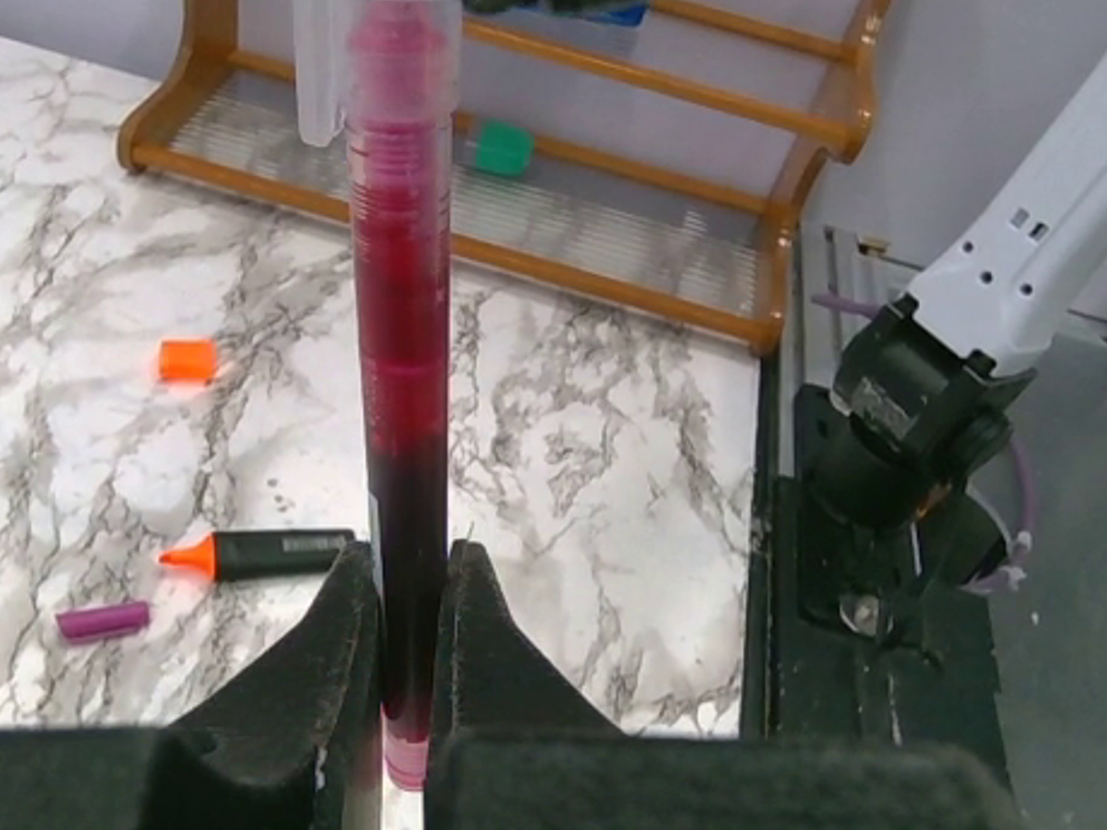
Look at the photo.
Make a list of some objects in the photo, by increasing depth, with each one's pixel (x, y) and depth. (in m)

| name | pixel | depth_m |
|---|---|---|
| purple marker cap | [131, 617] | 0.448 |
| black marker | [225, 556] | 0.471 |
| green block | [504, 150] | 0.751 |

